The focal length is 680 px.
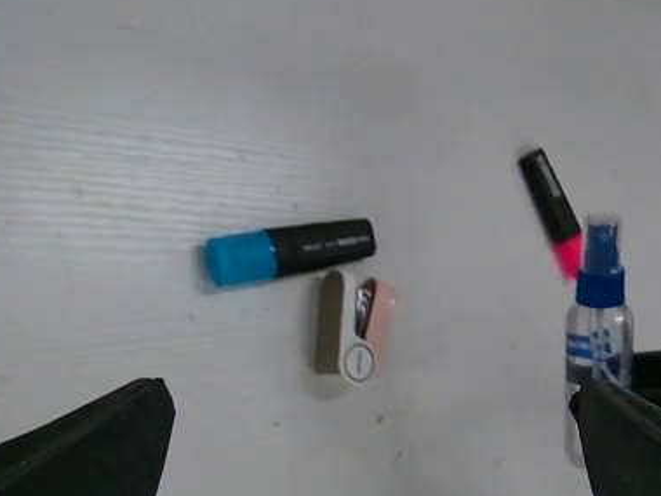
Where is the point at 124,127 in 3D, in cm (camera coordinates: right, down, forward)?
(-9.9, -5.7, 35.0)

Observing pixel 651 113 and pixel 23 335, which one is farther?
pixel 651 113

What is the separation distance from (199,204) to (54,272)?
3.12 inches

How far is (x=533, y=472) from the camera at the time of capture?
0.470 metres

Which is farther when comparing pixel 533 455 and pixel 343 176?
pixel 533 455

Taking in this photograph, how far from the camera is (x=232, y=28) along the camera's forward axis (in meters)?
0.393

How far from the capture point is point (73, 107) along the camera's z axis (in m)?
0.339

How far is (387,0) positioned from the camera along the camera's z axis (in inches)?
18.14

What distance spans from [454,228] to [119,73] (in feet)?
0.751

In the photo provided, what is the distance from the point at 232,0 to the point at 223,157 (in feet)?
0.294

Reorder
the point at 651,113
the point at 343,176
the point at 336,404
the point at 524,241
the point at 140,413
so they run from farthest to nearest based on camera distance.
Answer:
the point at 651,113 > the point at 524,241 > the point at 343,176 > the point at 336,404 > the point at 140,413

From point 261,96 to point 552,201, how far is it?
0.778 feet

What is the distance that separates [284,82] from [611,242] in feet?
0.682

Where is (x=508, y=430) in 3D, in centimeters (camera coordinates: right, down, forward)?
(12.6, 12.9, 46.3)

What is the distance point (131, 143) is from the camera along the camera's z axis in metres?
0.351

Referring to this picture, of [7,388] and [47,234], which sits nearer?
[7,388]

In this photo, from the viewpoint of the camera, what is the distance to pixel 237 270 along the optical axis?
13.91 inches

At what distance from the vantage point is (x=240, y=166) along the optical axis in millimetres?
382

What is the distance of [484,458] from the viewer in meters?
0.446

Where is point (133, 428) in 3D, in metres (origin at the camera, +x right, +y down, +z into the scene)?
(-0.037, 0.035, 0.131)

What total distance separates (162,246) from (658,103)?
511 millimetres

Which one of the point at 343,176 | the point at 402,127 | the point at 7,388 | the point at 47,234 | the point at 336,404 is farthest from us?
the point at 402,127

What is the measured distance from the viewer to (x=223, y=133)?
0.379 metres
